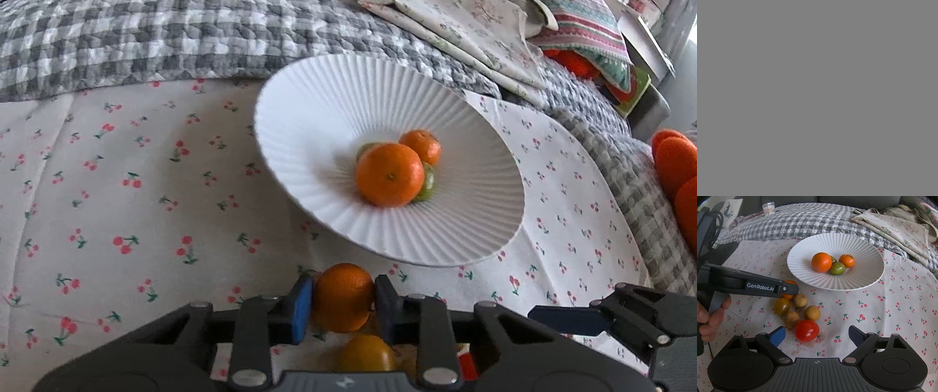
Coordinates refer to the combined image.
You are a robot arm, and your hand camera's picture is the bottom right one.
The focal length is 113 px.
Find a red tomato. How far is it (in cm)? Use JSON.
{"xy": [806, 330], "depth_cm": 15.3}
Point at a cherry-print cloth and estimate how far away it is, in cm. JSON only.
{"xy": [900, 316], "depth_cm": 17.5}
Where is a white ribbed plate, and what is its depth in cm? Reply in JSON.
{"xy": [870, 280], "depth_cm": 18.4}
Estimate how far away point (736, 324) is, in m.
0.190
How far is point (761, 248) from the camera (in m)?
0.350
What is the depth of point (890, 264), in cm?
24.9
